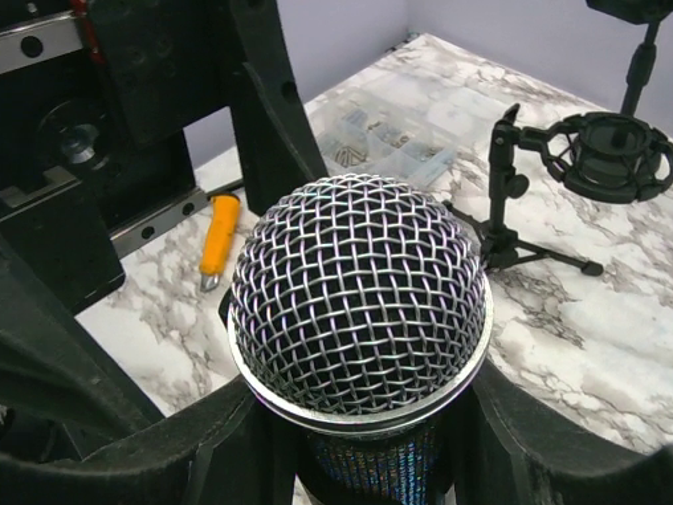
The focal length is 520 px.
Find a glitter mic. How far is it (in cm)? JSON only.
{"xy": [362, 308], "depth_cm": 9.0}
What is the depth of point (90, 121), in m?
0.174
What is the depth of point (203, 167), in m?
0.730
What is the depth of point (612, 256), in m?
0.570
